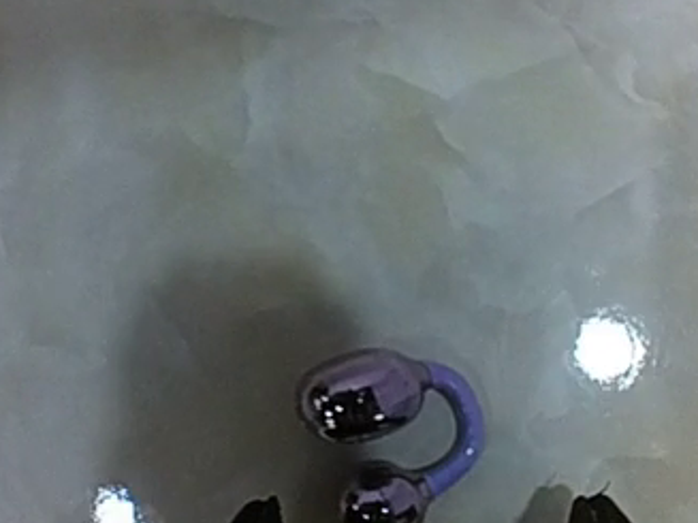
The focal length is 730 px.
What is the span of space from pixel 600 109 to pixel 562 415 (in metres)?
0.050

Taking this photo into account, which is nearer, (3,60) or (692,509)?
(692,509)

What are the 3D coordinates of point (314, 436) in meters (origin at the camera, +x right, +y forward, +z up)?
(-0.005, 0.111, -0.027)

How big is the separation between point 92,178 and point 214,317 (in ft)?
0.109

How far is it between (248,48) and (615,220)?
6.9cm

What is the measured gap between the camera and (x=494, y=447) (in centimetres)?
10.8

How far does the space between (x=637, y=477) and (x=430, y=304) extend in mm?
43

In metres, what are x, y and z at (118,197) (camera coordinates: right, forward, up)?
(-0.040, 0.121, 0.010)

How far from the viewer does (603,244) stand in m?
0.110

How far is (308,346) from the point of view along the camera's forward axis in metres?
0.113

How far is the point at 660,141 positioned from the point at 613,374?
1.54 inches

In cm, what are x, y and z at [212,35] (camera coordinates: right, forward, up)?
(-2.5, 12.4, 4.0)

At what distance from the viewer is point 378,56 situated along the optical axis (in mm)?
120

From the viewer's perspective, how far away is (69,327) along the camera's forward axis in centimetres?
11.8

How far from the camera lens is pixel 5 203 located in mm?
123

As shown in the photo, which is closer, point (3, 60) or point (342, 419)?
point (342, 419)

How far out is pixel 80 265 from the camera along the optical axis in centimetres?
12.0

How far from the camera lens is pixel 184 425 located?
0.114 metres

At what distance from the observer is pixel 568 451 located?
10.6cm

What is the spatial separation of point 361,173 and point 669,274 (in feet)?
0.171
